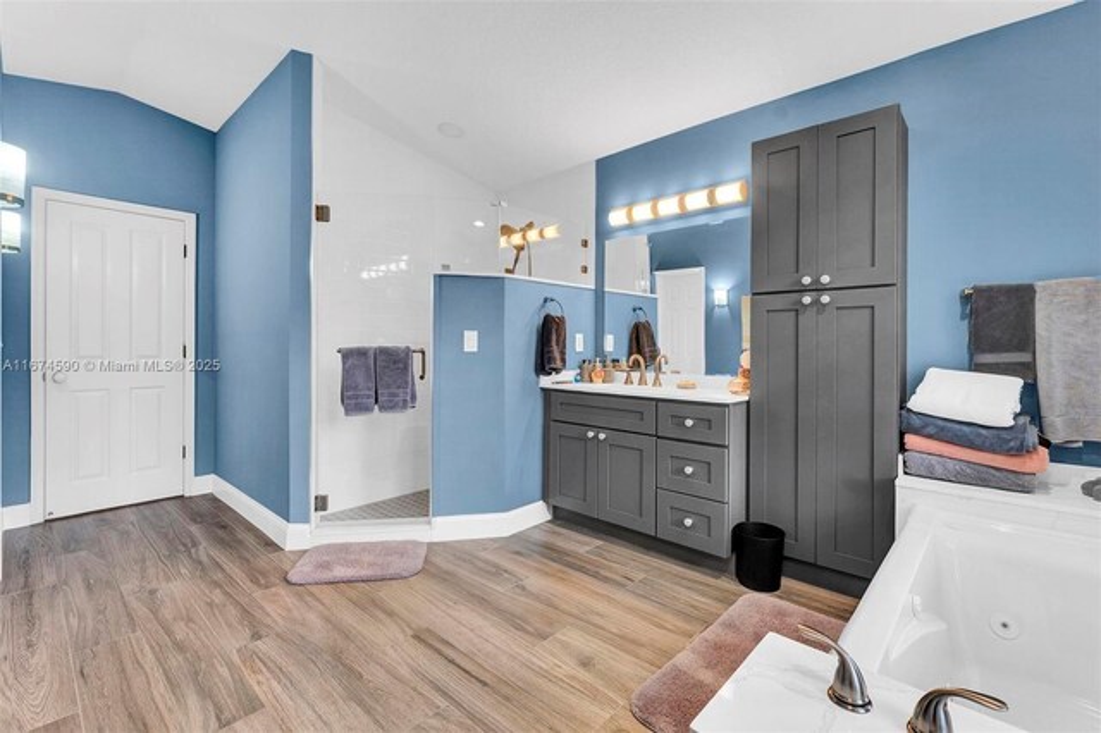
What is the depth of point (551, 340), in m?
3.27
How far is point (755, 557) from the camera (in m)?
2.41
